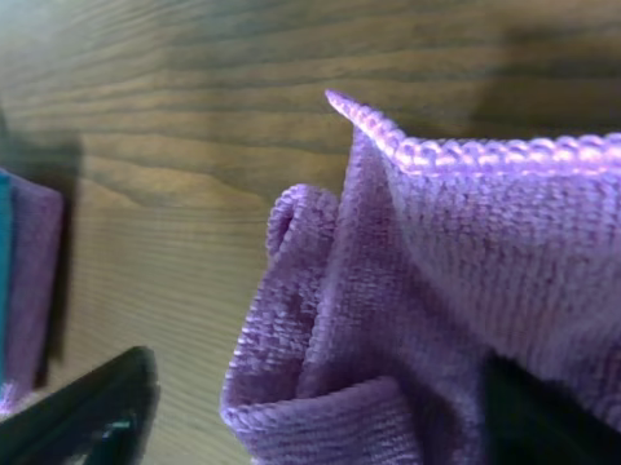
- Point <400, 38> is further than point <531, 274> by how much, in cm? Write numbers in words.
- Five centimetres
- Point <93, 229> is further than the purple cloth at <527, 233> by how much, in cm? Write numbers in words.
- Fifteen centimetres
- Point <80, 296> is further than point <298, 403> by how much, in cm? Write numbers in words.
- Fifteen centimetres
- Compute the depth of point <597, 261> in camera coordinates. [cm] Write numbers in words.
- Eight centimetres
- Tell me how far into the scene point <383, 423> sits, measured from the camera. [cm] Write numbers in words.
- Nine centimetres
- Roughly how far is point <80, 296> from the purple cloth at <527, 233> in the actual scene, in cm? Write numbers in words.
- Twenty-four centimetres
